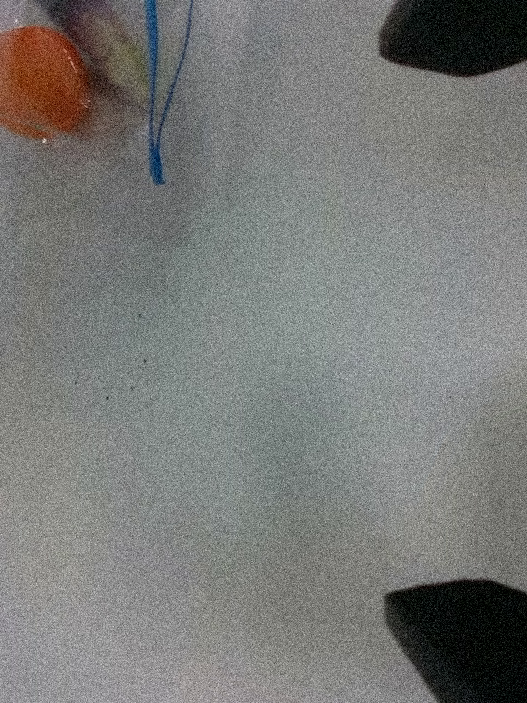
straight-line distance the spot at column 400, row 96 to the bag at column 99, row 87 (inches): 7.2
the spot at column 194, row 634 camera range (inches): 14.6
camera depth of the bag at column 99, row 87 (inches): 15.8
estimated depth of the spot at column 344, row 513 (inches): 13.2
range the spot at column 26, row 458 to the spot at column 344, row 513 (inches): 8.3
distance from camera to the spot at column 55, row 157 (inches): 16.3
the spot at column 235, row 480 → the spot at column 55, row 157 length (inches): 8.9
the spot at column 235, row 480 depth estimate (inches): 14.2
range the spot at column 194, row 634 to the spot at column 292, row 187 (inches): 9.8
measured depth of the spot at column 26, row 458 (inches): 16.7
